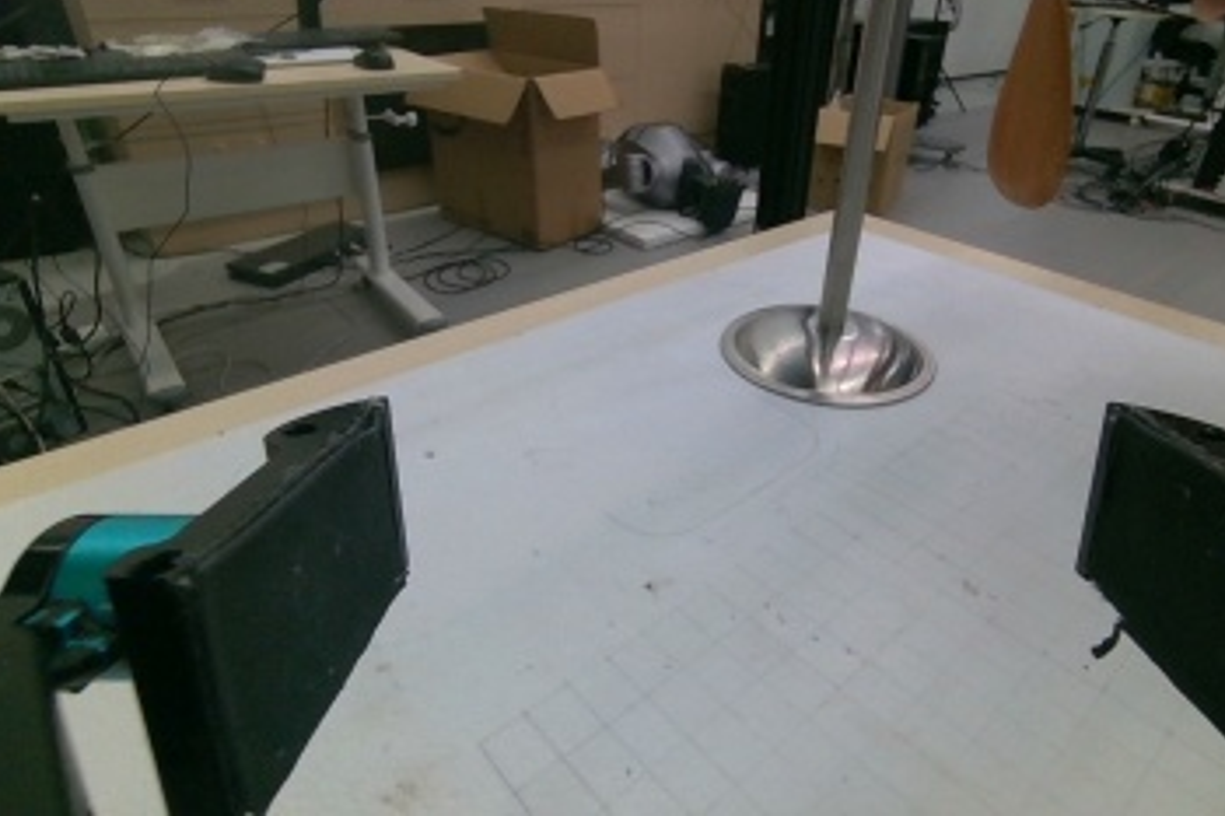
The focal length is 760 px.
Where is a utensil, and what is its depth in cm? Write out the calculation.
Position in the image: (1034, 82)
Edges: (1004, 83), (1072, 96)
Span in pixels = √((1072 - 1004)² + (96 - 83)²) = 69 px
Actual span ≈ 3.8 cm
Depth = focal length × actual span / span in pixels = 760 × 3.8 / 69 = 41.9 cm
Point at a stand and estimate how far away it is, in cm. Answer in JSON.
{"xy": [827, 351], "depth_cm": 52.9}
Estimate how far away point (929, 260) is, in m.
0.714
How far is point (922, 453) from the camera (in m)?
0.441
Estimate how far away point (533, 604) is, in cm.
33.1
